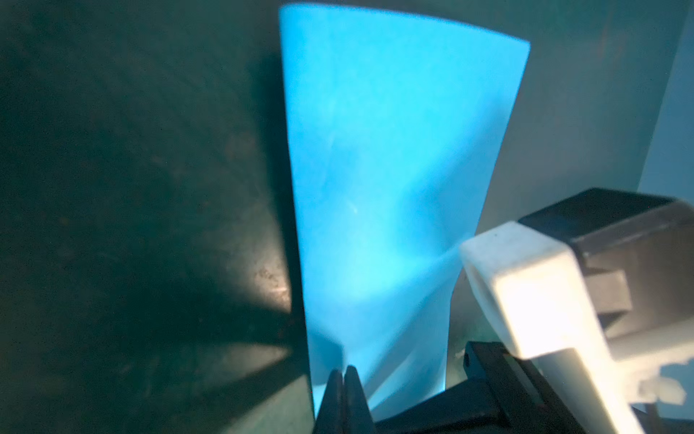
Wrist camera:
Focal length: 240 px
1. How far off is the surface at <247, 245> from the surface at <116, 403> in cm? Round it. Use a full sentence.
The 3D distance between the surface at <116, 403> and the surface at <247, 245> comes to 5 centimetres.
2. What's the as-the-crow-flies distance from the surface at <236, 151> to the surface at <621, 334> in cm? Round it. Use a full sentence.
A straight line from the surface at <236, 151> to the surface at <621, 334> would be 11 centimetres long.
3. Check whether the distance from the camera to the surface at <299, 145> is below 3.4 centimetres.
no
